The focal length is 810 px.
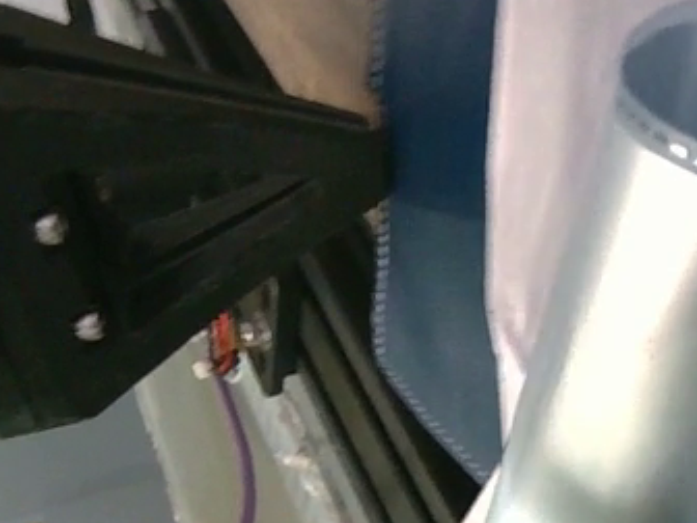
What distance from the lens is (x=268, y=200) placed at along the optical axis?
0.172 metres

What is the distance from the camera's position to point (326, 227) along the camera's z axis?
16.9cm

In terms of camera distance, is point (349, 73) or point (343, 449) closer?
point (349, 73)

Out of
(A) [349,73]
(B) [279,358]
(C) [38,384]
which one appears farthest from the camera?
(B) [279,358]

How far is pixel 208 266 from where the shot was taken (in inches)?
6.48

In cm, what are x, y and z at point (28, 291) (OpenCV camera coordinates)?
(-5.3, 0.5, 14.5)

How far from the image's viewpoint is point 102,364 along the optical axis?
0.158 meters

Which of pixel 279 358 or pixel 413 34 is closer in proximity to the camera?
pixel 413 34

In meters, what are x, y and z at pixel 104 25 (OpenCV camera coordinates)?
(-0.166, -0.162, 0.600)

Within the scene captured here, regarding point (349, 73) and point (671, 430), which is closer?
point (671, 430)

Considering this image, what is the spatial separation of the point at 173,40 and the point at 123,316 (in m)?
0.255

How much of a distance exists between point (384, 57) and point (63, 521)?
367.3 centimetres

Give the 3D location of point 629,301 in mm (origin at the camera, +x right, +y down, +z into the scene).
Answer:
(31, 4, 87)

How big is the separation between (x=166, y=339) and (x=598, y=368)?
0.096 metres

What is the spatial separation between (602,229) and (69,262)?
95 millimetres

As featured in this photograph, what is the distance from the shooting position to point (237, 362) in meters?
0.357

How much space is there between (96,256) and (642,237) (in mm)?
108

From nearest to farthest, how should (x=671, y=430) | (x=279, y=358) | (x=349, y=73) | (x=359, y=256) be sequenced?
1. (x=671, y=430)
2. (x=349, y=73)
3. (x=359, y=256)
4. (x=279, y=358)

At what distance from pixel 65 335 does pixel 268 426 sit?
0.722 feet

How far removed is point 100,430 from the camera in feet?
12.175

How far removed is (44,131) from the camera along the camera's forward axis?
0.135 metres

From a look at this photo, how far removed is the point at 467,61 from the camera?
0.141 m

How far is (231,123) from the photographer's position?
149 millimetres
